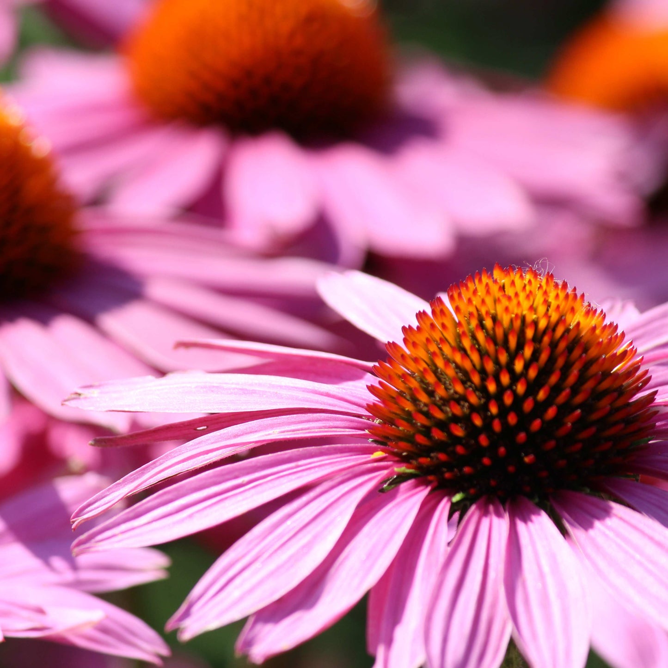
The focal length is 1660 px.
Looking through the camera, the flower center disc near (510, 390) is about 20 cm away.
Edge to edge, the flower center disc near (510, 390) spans 3 cm.
